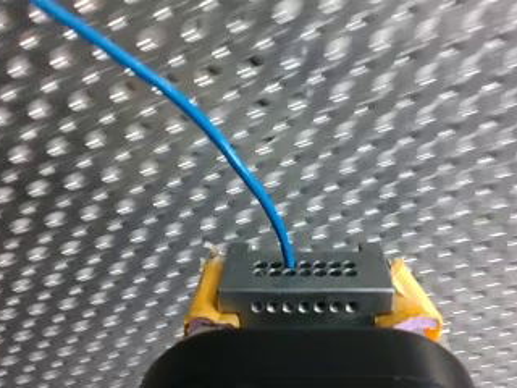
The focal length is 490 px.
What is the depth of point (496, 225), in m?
0.279
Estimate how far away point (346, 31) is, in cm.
21.4
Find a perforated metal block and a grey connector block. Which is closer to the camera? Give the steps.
Perforated metal block: pixel (425, 118), depth ≈ 24.1 cm
Grey connector block: pixel (335, 291), depth ≈ 11.1 cm
Comparison: 11.1 < 24.1
Closer to the camera: grey connector block
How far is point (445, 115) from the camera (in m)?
0.239
